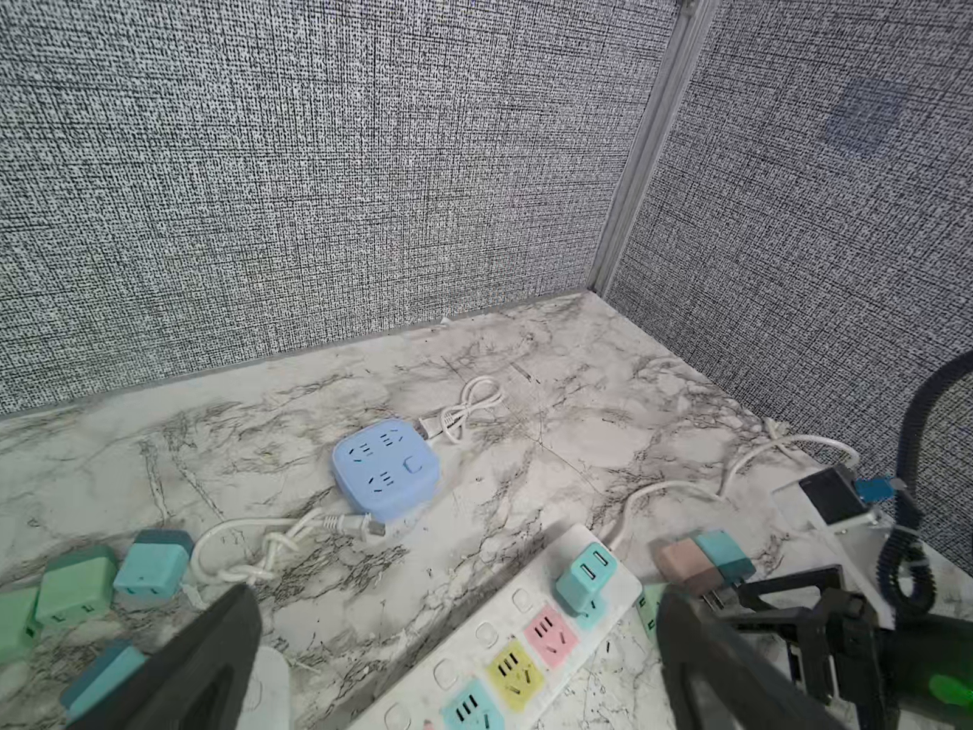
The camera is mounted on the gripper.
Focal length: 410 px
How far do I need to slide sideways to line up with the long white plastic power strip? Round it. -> right 1 cm
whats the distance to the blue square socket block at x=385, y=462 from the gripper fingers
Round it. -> 33 cm
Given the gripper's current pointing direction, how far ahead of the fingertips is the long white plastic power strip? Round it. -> 12 cm
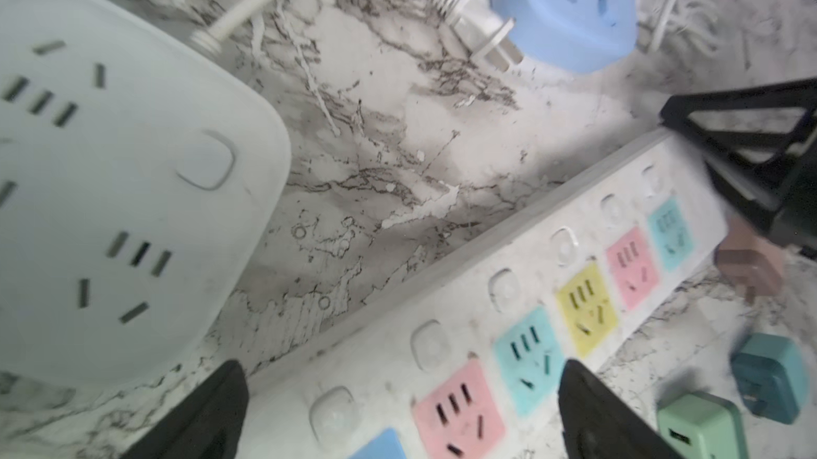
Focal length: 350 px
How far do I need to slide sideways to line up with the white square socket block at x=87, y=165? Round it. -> left 9 cm
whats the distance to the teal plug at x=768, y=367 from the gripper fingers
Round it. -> 31 cm
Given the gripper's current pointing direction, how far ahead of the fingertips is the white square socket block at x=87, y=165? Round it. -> 3 cm
